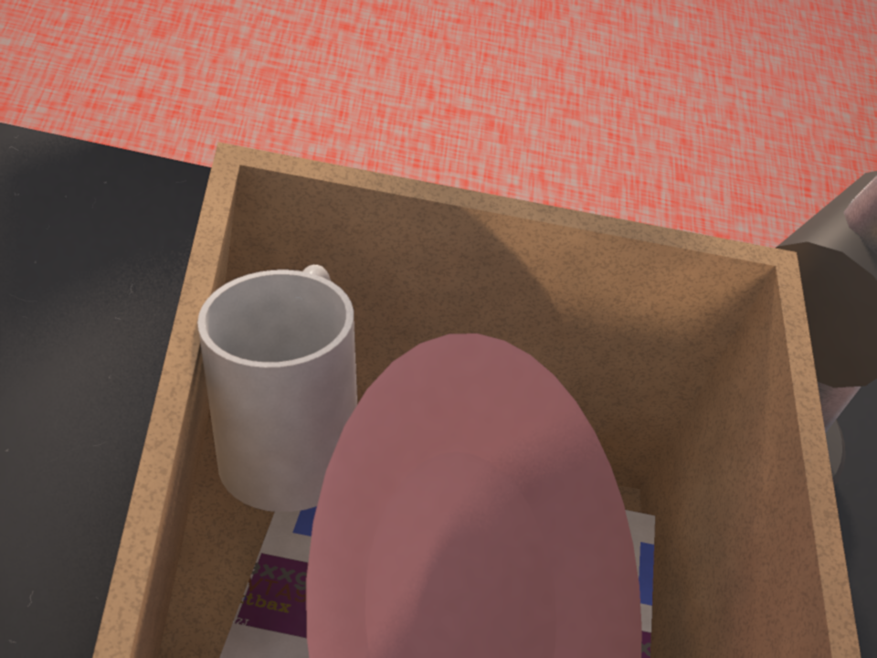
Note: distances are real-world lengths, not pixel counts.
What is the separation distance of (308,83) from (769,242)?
71.7 centimetres

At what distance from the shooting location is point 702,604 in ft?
2.27

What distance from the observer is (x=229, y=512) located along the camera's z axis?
766 mm

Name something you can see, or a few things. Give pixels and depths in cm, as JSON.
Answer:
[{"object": "mug", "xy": [278, 401], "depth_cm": 56.0}]

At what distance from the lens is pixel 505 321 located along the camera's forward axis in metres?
0.72

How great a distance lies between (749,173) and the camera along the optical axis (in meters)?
2.02

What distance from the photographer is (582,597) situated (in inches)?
24.81

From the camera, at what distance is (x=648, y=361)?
2.416ft

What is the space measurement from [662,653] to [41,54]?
1436 mm

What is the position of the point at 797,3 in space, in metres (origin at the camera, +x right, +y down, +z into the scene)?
(0.638, -0.578, 2.336)

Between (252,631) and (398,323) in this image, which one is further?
(398,323)

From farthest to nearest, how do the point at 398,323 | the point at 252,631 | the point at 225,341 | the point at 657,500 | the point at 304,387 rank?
the point at 657,500 > the point at 398,323 > the point at 252,631 > the point at 225,341 > the point at 304,387

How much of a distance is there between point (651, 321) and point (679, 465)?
0.10m

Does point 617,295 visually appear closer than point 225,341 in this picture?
No

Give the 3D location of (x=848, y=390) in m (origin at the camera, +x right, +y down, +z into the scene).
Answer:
(0.238, 0.036, 0.765)

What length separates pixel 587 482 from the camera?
63.8 centimetres

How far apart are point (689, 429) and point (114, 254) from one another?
15.40 inches

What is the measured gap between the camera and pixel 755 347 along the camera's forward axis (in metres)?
0.68
